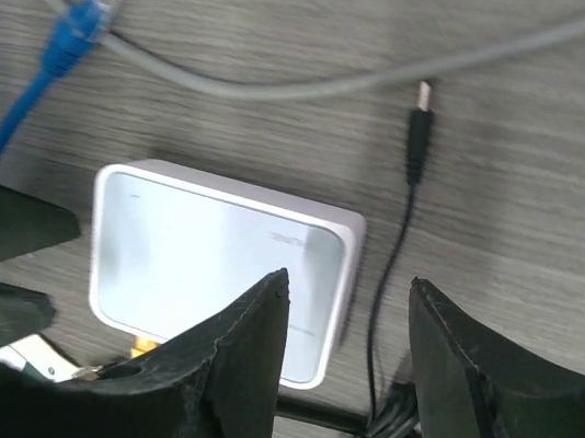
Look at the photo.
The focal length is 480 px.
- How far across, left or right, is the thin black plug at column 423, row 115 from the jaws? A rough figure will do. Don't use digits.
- three centimetres to the right
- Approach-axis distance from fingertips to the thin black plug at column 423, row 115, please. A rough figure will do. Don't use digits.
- five centimetres
